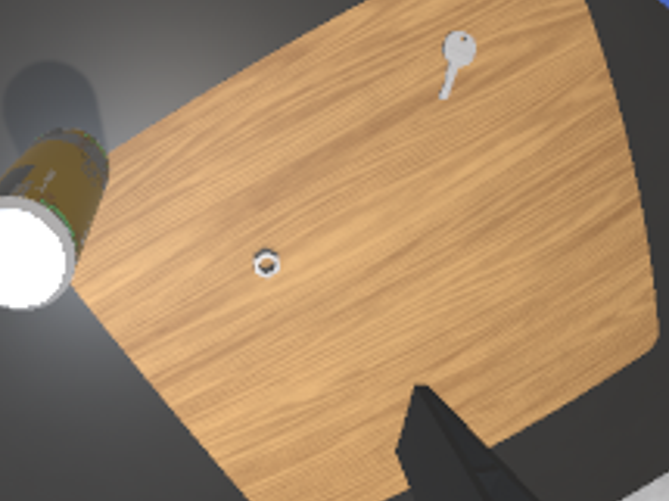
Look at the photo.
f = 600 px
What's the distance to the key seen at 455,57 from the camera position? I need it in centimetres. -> That's 36.2 centimetres.
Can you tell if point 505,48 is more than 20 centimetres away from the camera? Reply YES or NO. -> YES
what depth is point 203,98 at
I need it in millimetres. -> 339 millimetres, roughly.
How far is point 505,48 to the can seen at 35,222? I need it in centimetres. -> 30.3 centimetres
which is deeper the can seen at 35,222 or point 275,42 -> That would be point 275,42.
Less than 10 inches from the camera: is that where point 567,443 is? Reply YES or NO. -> NO
